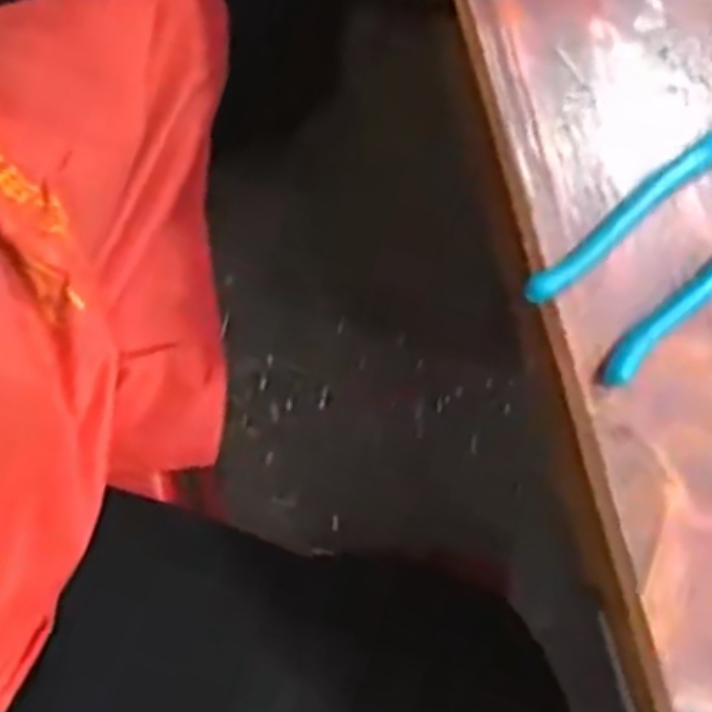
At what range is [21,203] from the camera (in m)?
0.50

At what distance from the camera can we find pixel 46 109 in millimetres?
543

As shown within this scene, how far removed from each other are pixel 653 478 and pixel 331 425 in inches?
32.40

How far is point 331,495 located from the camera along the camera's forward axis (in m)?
1.19

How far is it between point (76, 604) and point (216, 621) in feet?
0.26

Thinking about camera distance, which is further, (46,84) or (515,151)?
(46,84)

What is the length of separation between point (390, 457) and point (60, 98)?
0.72 meters

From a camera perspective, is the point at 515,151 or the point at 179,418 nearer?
the point at 515,151

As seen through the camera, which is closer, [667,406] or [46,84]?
[667,406]

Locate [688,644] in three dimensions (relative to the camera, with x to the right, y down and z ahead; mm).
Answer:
(113, 98, 367)

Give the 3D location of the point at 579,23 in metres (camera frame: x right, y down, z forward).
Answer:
(0.088, -0.132, 0.398)

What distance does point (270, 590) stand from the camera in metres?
0.59

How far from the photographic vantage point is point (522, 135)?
39.1cm

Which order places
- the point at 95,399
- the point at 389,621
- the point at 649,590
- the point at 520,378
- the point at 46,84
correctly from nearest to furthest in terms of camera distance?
the point at 649,590 < the point at 95,399 < the point at 46,84 < the point at 389,621 < the point at 520,378

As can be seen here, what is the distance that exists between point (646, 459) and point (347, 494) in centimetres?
83.5

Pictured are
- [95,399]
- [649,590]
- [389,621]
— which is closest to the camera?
[649,590]

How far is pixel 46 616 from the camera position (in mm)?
466

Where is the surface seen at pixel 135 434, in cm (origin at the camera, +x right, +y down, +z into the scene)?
(-13.4, 4.7, 61.4)

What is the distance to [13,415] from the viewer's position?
0.42m

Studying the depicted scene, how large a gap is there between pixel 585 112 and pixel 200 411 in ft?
1.04

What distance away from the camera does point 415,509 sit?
1.18 m

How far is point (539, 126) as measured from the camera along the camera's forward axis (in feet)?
1.28

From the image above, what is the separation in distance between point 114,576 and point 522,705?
24.1 cm
